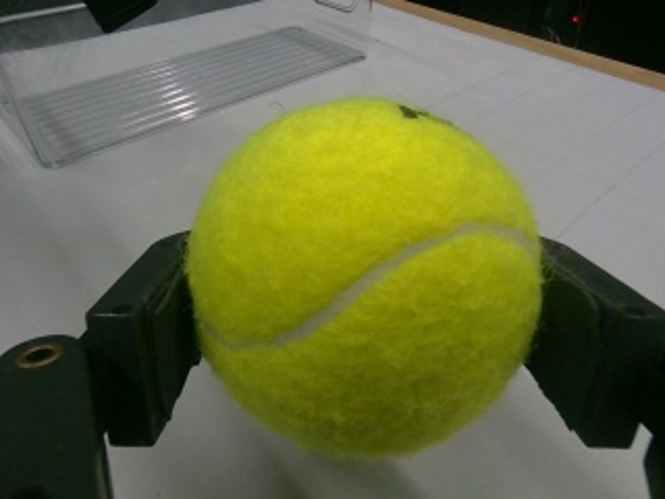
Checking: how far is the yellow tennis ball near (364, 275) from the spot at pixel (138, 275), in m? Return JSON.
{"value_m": 0.044}
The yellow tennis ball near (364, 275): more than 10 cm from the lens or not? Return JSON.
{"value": false}
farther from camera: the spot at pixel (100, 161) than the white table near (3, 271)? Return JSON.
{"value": true}
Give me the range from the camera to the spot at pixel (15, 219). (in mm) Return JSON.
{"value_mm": 195}
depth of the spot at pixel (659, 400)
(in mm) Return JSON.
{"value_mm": 66}
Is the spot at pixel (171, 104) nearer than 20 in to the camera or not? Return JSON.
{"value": true}
